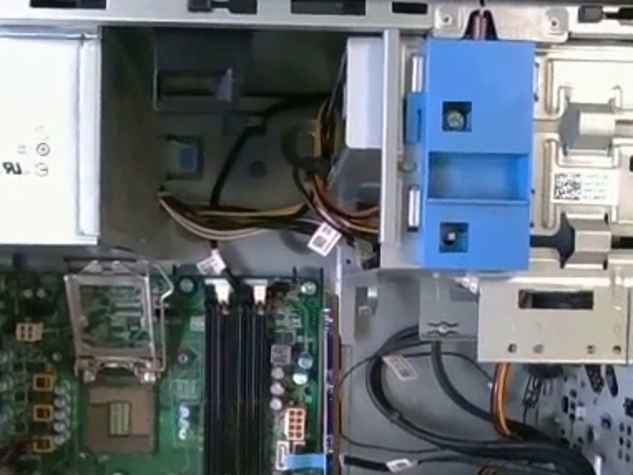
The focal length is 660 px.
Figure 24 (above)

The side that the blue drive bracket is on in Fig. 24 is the right.
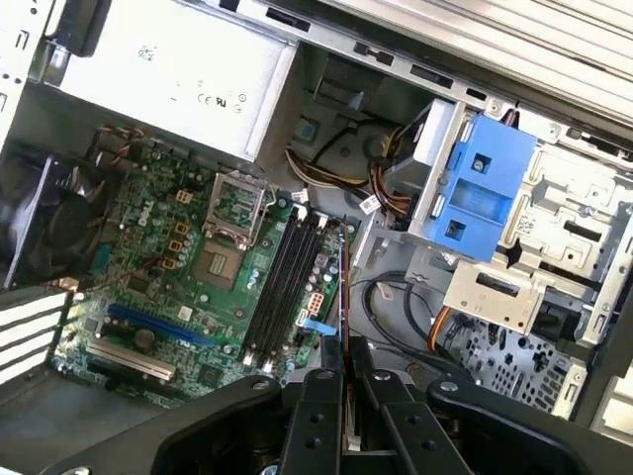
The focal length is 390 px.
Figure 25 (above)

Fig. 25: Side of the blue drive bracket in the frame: right.
